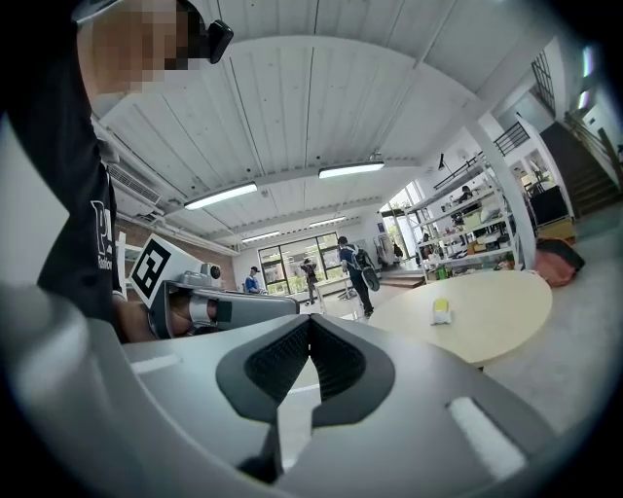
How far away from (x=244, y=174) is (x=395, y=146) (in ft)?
8.895

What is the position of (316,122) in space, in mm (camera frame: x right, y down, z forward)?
(57, -1545, 1538)

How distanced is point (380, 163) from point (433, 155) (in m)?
1.445

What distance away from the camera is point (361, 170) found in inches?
87.28

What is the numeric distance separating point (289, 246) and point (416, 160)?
4.228m

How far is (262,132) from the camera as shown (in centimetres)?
149.8

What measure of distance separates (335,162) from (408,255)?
14.691 ft

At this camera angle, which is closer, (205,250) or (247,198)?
(247,198)

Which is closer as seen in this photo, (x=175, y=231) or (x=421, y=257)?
(x=175, y=231)

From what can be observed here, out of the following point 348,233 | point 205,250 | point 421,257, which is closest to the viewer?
point 421,257

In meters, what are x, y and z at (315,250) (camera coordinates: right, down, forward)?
(0.116, 0.206, 4.813)

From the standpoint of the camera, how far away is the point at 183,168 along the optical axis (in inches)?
59.76

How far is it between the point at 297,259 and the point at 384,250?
307.7cm

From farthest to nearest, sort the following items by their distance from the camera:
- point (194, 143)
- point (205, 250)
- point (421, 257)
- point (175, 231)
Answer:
1. point (205, 250)
2. point (421, 257)
3. point (175, 231)
4. point (194, 143)

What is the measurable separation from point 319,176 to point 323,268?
3161mm

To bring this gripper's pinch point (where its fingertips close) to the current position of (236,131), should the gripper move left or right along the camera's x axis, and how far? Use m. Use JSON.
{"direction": "left", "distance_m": 0.893}

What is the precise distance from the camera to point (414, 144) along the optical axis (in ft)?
7.085

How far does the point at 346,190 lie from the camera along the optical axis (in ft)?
11.596

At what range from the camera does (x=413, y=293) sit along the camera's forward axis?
0.975 metres

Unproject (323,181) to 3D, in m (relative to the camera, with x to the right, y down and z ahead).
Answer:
(0.238, -1.325, 2.946)

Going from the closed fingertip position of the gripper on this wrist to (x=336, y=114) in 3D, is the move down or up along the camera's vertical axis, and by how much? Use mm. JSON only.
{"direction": "up", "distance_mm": 1674}

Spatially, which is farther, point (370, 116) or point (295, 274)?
point (295, 274)

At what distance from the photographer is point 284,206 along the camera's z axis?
11.792 feet

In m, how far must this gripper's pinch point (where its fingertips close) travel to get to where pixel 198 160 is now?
2.394

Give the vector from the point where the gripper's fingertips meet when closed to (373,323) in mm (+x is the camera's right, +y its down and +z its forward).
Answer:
(347, 390, 620)

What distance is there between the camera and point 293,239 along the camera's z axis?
479.6cm

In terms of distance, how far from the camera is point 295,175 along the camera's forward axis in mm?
2315
